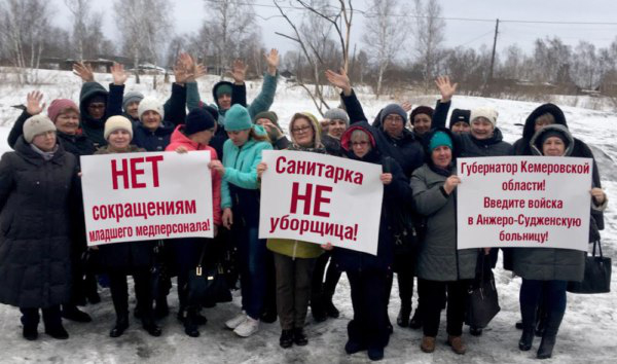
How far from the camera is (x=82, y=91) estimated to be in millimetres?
5121

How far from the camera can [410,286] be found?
16.1ft

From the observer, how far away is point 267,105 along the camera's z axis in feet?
19.4

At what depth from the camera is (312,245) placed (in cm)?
433

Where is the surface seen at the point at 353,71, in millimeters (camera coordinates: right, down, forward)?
(2832, -6998, 30344)

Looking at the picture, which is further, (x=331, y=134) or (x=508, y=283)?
(x=508, y=283)

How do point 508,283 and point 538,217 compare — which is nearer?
point 538,217

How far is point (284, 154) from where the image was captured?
422 cm

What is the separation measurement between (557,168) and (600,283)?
1144mm

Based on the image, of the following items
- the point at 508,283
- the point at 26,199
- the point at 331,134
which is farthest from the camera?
the point at 508,283

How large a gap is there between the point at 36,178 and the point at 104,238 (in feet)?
2.48

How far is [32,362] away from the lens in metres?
4.06

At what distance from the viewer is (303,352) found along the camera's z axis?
173 inches

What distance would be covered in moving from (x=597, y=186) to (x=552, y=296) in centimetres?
105

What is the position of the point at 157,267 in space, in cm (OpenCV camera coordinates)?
(-144, 82, 460)

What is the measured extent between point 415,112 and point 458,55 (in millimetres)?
47955

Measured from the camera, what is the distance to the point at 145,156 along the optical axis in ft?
14.3

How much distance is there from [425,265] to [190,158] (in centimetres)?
232

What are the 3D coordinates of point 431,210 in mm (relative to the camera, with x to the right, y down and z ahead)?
(1049, 242, 4094)

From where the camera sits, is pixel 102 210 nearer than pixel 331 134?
Yes

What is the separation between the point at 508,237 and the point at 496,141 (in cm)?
102

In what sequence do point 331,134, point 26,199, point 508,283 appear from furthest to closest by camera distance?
point 508,283, point 331,134, point 26,199

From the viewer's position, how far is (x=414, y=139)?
189 inches
